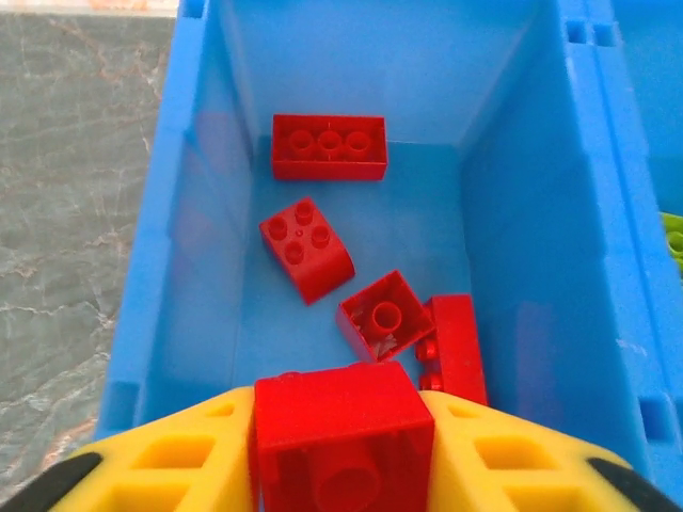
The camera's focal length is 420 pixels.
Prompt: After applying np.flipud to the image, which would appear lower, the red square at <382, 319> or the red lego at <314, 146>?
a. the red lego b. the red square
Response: a.

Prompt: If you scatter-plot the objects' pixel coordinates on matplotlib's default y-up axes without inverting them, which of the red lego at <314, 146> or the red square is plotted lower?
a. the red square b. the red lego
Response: b.

